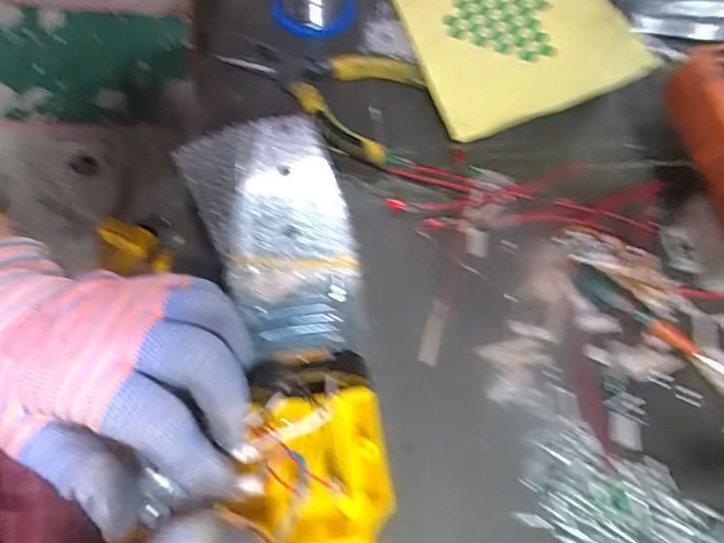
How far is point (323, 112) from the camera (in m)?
0.35
